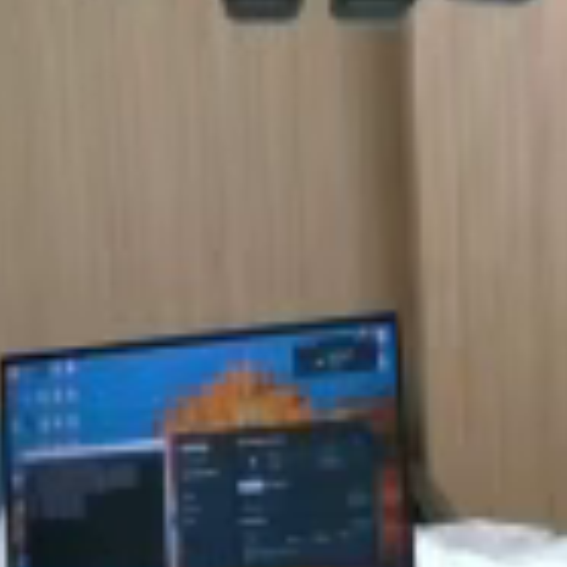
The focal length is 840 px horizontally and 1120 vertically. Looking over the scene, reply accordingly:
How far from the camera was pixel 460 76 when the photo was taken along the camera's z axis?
2.644m

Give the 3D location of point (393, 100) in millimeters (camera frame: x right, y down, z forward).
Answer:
(363, -460, 2885)

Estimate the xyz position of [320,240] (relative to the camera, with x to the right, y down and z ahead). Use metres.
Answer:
(0.119, -0.107, 2.881)

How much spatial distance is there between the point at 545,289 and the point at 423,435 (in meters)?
0.507

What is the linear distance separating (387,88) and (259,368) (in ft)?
6.269

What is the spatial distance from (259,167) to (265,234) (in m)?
0.172

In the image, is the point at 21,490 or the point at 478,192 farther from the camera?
the point at 478,192

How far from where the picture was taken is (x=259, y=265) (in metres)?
2.867

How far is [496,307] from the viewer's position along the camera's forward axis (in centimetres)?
265.5

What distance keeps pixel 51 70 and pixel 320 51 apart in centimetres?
90.3

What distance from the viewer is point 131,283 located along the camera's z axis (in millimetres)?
2826

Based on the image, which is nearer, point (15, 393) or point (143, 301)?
point (15, 393)

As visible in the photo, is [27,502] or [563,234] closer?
[27,502]

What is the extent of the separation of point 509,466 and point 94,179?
1519mm

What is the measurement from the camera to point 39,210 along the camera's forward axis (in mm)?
2789

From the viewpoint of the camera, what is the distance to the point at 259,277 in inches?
112.87

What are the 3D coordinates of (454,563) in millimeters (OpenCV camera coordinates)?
(231, 289, 1147)

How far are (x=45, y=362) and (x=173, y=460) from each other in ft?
0.679

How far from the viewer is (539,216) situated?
266.6cm

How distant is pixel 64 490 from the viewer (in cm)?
111.2

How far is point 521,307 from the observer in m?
2.661
